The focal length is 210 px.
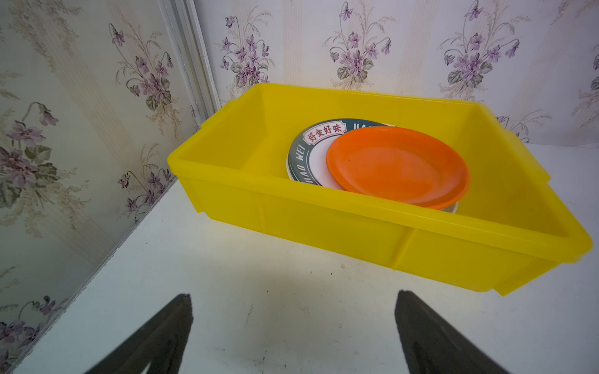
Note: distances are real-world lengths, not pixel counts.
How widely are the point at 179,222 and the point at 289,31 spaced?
0.388m

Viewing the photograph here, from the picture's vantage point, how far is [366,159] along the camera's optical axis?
27.4 centimetres

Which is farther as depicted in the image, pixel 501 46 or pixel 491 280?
pixel 501 46

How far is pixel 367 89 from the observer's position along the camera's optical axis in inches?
17.45

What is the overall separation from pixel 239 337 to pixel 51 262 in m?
0.249

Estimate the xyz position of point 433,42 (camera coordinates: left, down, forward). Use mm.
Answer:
(-253, -244, 384)

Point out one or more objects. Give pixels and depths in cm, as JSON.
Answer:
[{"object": "plates", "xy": [319, 164], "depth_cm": 27.5}, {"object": "green-rimmed plate", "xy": [299, 155], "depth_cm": 27.2}]

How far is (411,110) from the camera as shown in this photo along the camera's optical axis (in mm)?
331

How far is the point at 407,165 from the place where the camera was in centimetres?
25.9

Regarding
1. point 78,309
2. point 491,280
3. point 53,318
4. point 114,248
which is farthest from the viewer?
point 114,248

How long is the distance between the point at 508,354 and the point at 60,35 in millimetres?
544

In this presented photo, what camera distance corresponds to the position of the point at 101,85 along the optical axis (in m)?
0.287

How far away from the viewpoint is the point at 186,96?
44.7 centimetres

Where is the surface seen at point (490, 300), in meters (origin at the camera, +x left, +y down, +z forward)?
(-0.196, 0.109, 0.210)

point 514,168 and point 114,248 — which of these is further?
point 114,248

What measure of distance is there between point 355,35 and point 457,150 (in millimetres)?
268

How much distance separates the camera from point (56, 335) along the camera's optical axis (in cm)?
19.6

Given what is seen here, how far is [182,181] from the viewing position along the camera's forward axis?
23.8 cm
